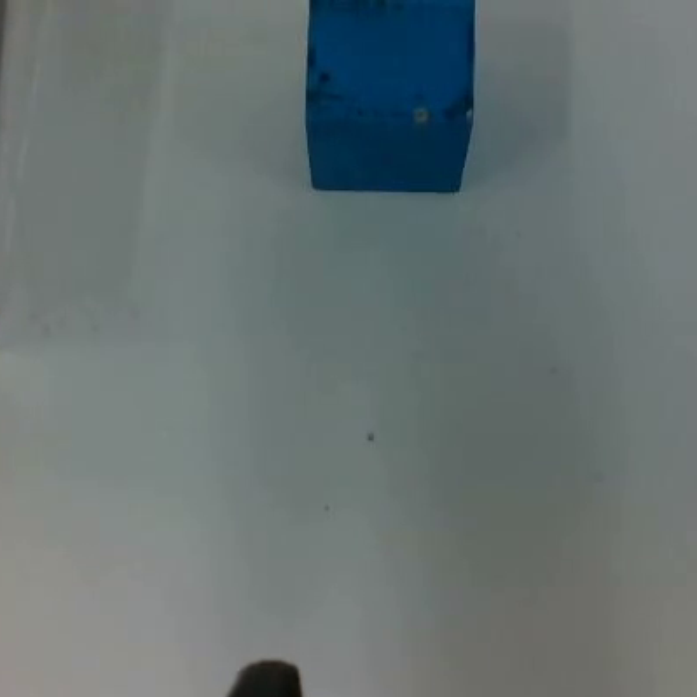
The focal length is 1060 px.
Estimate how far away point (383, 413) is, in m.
0.352
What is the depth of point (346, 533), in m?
0.344
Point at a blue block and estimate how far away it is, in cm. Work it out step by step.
Pixel: (392, 62)
Edges: (308, 96), (472, 96)
Size in pixels = 472 - 308 = 164 px
Real size ≈ 4.9 cm
Depth = focal length · real size / size in pixels = 1060 · 4.9 / 164 = 31.7 cm
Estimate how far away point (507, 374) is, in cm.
35.4
